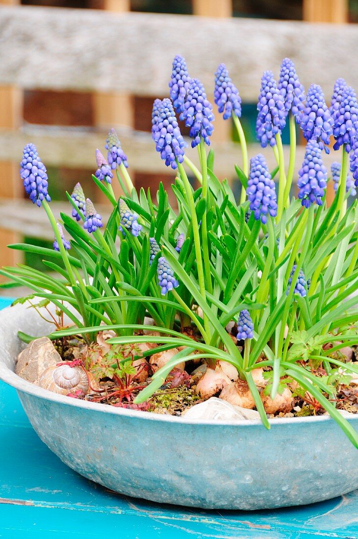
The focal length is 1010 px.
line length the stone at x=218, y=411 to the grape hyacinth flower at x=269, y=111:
7.2 in
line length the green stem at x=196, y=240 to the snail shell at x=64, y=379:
4.7 in
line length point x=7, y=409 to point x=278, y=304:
9.8 in
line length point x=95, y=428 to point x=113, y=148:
7.7 in
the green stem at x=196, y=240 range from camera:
23.9 in
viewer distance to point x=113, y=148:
26.1 in
